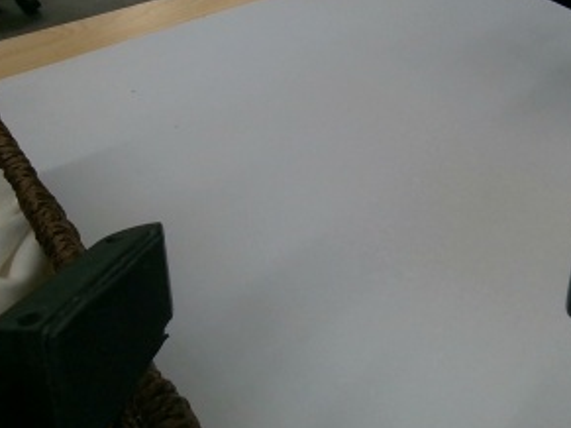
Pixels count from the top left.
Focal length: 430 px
Please determine whether the spot at (87, 63) is closer to the camera than the spot at (46, 146).
A. No B. Yes
A.
Which one's nearer, the spot at (305, 118) or the spot at (122, 291)?
A. the spot at (305, 118) B. the spot at (122, 291)
B.
depth of the spot at (418, 197)
A. 64.9 in B. 11.9 in C. 20.9 in D. 36.9 in
B.
